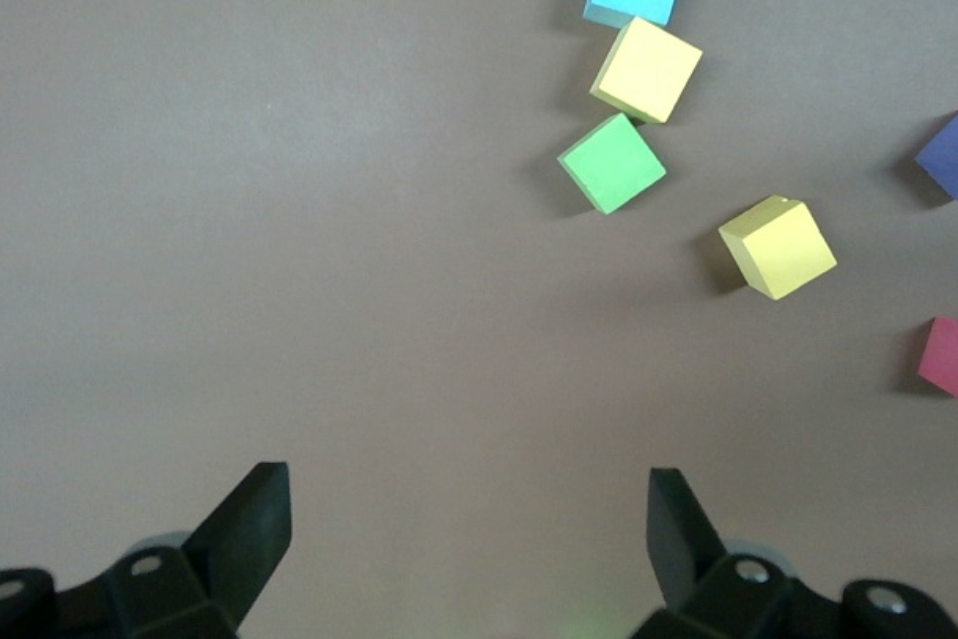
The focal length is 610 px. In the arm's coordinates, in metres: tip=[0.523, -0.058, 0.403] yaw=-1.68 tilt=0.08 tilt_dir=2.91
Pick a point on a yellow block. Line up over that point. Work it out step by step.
Yellow block: at (648, 68)
Spot straight below the gripper: (501, 263)
Gap right in the picture ~ 0.120 m
Gap up in the picture ~ 0.161 m
Picture right, in the arm's axes = (cos(yaw), sin(yaw)) = (cos(-1.68), sin(-1.68)) = (-0.109, -0.994)
Picture up, in the arm's axes = (-sin(yaw), cos(yaw)) = (0.994, -0.109)
Move = gap right * picture right + gap up * picture up = 0.120 * (-0.109, -0.994) + 0.161 * (0.994, -0.109) = (0.147, -0.137) m
Target = tip + move = (0.523, -0.058) + (0.147, -0.137) = (0.670, -0.195) m
Distance to move = sqrt(0.147**2 + (-0.137)**2) = 0.201 m
Lined up before the move (within 0.02 m)? 0.201 >= 0.02, so no
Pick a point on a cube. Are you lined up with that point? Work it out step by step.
Cube: at (777, 246)
Spot straight below the gripper: (501, 263)
Gap right in the picture ~ 0.231 m
Gap up in the picture ~ 0.018 m
Picture right, in the arm's axes = (cos(yaw), sin(yaw)) = (cos(-1.68), sin(-1.68)) = (-0.109, -0.994)
Picture up, in the arm's axes = (-sin(yaw), cos(yaw)) = (0.994, -0.109)
Move = gap right * picture right + gap up * picture up = 0.231 * (-0.109, -0.994) + 0.018 * (0.994, -0.109) = (-0.007, -0.232) m
Target = tip + move = (0.523, -0.058) + (-0.007, -0.232) = (0.516, -0.290) m
Distance to move = sqrt((-0.007)**2 + (-0.232)**2) = 0.232 m
Lined up (within 0.02 m)? 0.232 >= 0.02, so no
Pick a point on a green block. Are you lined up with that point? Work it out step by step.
Green block: at (614, 166)
Spot straight below the gripper: (501, 263)
Gap right in the picture ~ 0.094 m
Gap up in the picture ~ 0.087 m
Picture right, in the arm's axes = (cos(yaw), sin(yaw)) = (cos(-1.68), sin(-1.68)) = (-0.109, -0.994)
Picture up, in the arm's axes = (-sin(yaw), cos(yaw)) = (0.994, -0.109)
Move = gap right * picture right + gap up * picture up = 0.094 * (-0.109, -0.994) + 0.087 * (0.994, -0.109) = (0.076, -0.103) m
Target = tip + move = (0.523, -0.058) + (0.076, -0.103) = (0.599, -0.161) m
Distance to move = sqrt(0.076**2 + (-0.103)**2) = 0.128 m
Lined up (within 0.02 m)? 0.128 >= 0.02, so no
